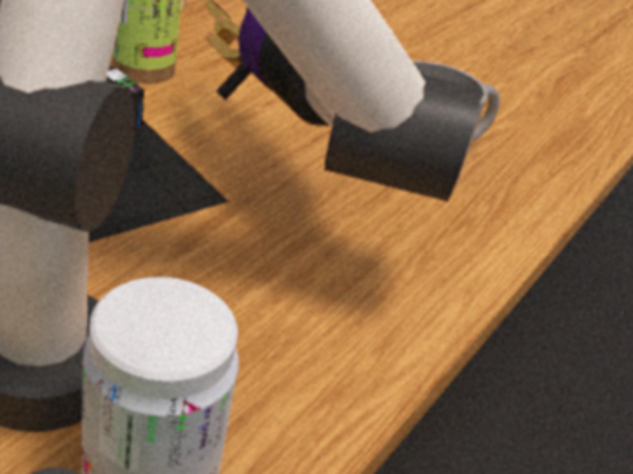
Input: whats closer to the camera the surface at (35, 16) or the surface at (68, 373)
Output: the surface at (35, 16)
Input: The jar at (157, 403) is it farther from camera than the surface at (161, 56)?
Output: nope
Input: farther from camera: the surface at (407, 218) or the surface at (578, 325)?
Output: the surface at (578, 325)
Input: What's the camera depth reading for the surface at (585, 171) in inches?
Output: 30.1in
Input: I'd like to know the distance between the surface at (35, 16) and the jar at (157, 403). Use inches.
Output: 6.7in
